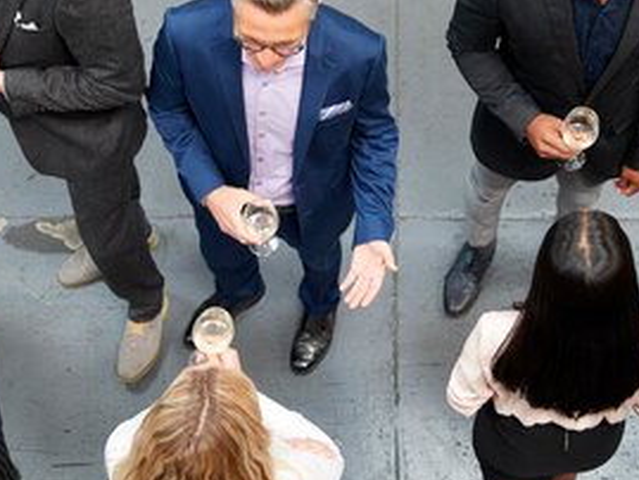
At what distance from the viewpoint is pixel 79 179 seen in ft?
10.4

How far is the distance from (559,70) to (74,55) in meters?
1.19

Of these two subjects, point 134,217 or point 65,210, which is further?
point 65,210

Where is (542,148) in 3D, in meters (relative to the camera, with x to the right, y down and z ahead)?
(0.57, -0.23, 2.96)

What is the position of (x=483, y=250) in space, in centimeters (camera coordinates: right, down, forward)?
(53, 3, 379)

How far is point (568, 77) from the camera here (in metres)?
2.94

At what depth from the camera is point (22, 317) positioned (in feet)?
12.7

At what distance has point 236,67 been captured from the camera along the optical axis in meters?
2.74

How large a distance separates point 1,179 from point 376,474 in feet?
5.46

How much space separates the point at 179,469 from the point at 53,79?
116 cm

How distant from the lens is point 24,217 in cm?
405

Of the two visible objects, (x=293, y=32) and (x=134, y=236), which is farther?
(x=134, y=236)

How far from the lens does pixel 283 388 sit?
12.2 ft

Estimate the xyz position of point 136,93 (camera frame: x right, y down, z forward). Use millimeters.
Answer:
(-452, -362, 2928)

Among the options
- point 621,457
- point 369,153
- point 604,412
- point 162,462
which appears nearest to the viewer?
point 162,462

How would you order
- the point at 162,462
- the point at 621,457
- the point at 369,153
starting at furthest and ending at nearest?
the point at 621,457 → the point at 369,153 → the point at 162,462

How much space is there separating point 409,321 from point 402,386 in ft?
0.74

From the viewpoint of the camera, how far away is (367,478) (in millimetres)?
3547

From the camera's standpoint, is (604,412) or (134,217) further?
(134,217)

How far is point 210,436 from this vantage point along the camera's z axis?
204 centimetres

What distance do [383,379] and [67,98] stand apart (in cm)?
142

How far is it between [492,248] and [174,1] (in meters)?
1.58

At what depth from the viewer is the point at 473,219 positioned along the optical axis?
366 cm
